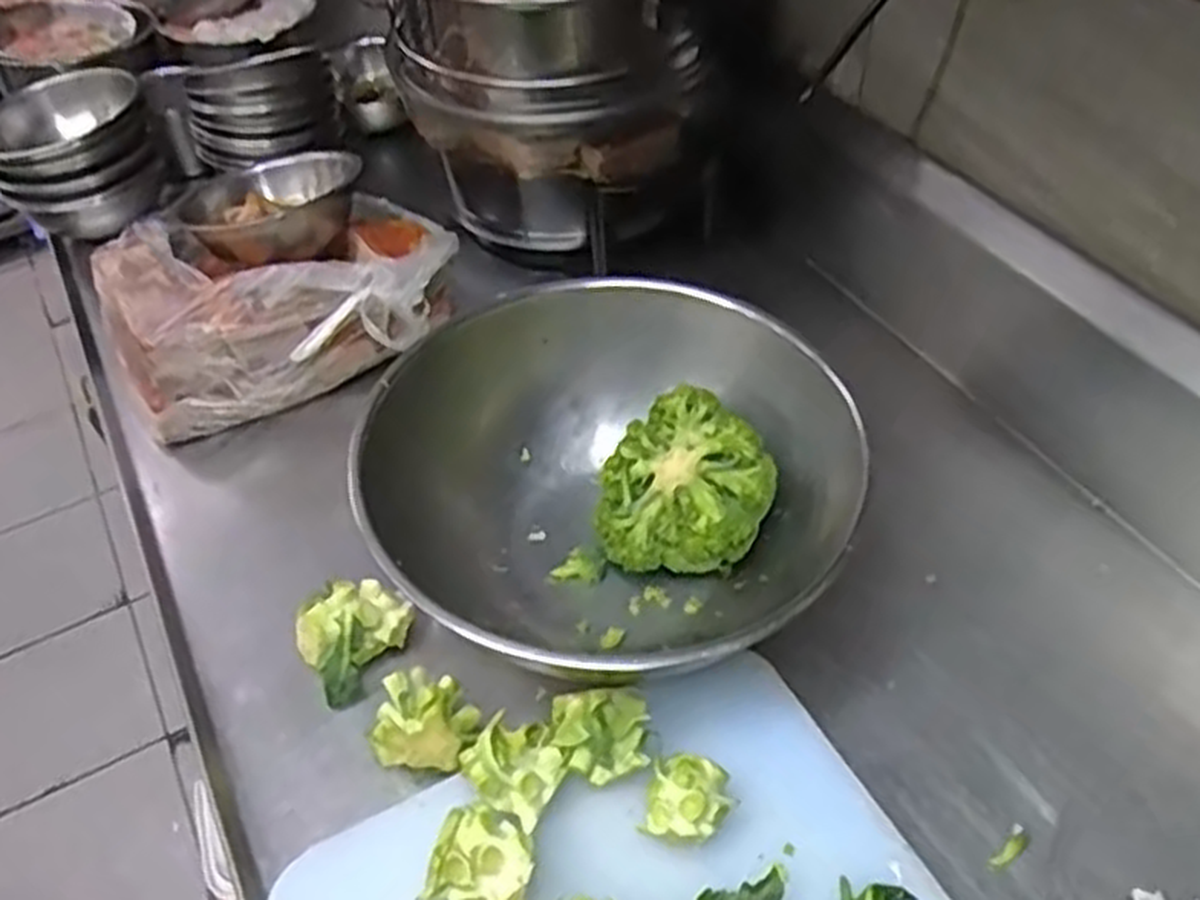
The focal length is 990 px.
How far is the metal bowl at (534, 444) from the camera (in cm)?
71.6
